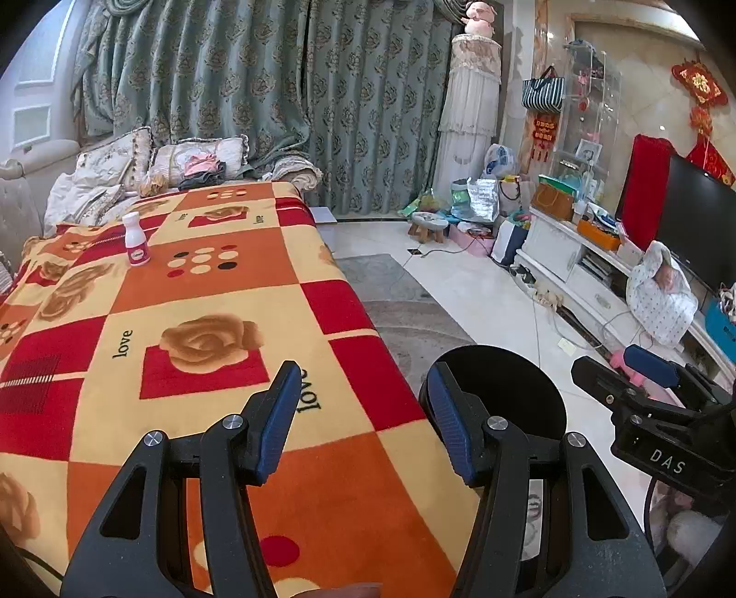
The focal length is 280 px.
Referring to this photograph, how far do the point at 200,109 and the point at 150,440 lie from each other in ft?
6.616

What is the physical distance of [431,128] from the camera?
2.057m

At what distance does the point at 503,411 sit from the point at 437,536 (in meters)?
0.274

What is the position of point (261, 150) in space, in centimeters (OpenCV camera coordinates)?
(-67.8, -99.3, 159.9)

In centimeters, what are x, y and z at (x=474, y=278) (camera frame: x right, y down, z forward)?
(64.2, -13.0, 157.1)

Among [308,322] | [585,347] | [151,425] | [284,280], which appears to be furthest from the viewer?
[585,347]

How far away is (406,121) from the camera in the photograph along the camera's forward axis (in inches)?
77.52

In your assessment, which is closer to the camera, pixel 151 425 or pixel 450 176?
pixel 151 425

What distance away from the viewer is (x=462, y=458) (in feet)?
0.234

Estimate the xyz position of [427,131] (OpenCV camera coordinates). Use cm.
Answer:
(53.8, -144.2, 207.0)

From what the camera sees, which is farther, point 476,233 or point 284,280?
point 476,233

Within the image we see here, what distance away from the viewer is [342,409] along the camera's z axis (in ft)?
0.867

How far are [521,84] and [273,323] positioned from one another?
2.525 meters

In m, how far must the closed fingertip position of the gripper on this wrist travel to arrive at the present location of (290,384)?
0.039

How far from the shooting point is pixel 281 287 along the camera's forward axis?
42.4 centimetres

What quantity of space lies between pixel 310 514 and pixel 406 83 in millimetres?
2504

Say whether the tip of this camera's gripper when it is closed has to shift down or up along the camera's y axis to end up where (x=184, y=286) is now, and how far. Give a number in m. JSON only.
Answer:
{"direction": "up", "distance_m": 0.058}

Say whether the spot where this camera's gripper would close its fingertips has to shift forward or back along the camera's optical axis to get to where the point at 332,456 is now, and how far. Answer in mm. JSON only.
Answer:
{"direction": "forward", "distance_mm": 91}

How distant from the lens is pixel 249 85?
1353 mm

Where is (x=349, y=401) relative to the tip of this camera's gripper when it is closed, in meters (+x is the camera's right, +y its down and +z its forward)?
(-0.015, 0.066, 0.143)

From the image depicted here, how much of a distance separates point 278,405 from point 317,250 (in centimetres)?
47.9

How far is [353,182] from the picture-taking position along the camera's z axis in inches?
83.49

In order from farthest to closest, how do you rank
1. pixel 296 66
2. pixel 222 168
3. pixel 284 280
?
pixel 296 66, pixel 222 168, pixel 284 280

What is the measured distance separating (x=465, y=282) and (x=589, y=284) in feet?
2.429

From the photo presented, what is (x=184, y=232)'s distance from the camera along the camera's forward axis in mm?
573

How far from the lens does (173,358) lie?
11.09 inches

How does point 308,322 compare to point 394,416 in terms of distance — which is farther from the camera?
point 308,322
